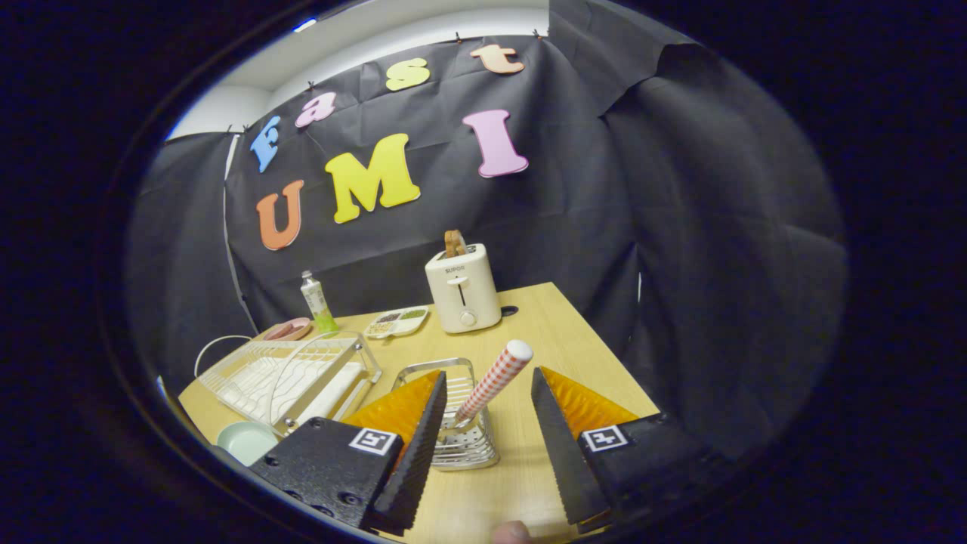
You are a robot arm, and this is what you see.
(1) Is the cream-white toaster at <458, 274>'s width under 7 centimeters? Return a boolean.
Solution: False
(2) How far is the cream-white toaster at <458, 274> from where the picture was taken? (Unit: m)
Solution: 0.426 meters
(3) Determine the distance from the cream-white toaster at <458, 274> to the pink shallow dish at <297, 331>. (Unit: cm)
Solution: 60.3 centimeters
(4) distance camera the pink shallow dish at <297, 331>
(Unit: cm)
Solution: 56.4 centimeters
